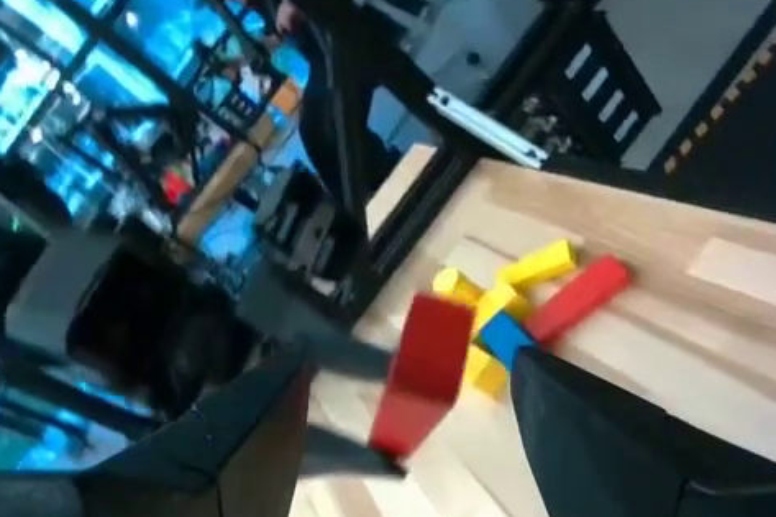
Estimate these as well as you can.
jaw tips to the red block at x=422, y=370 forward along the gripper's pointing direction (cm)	1.3
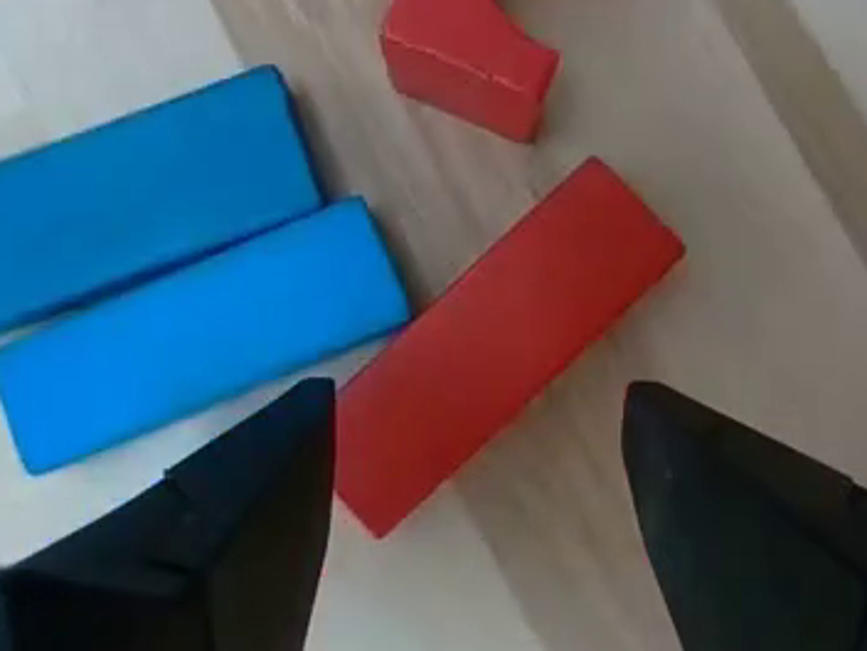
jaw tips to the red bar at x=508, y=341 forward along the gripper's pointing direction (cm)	3.2
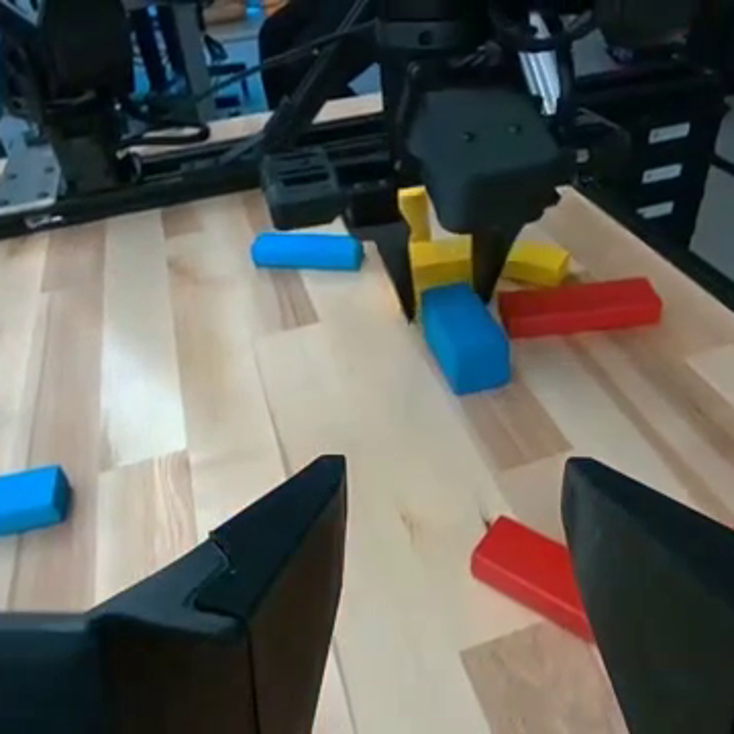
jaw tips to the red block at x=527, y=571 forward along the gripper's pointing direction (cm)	11.3
